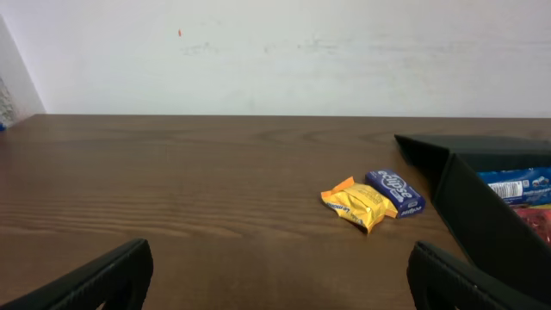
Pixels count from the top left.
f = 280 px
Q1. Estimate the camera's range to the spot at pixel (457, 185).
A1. 0.320 metres.

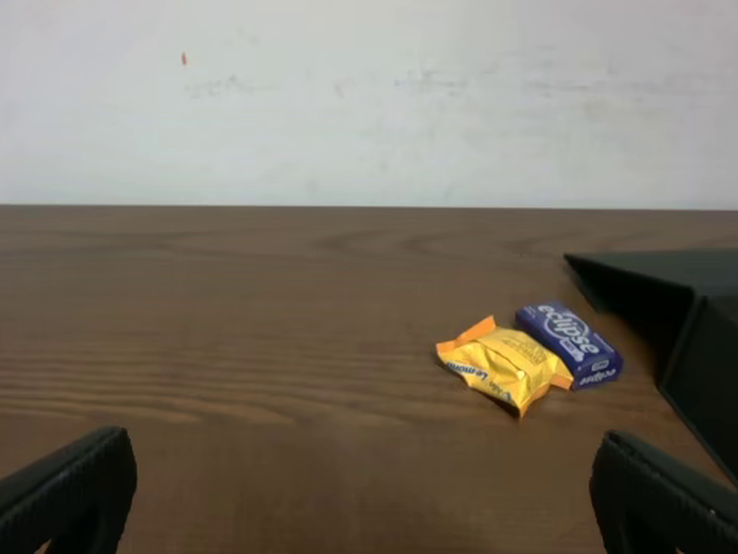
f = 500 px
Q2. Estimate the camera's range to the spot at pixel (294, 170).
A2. 0.596 metres.

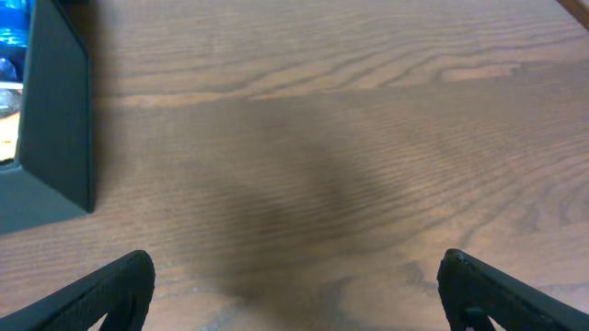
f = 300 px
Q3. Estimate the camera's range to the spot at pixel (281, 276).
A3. 0.219 metres.

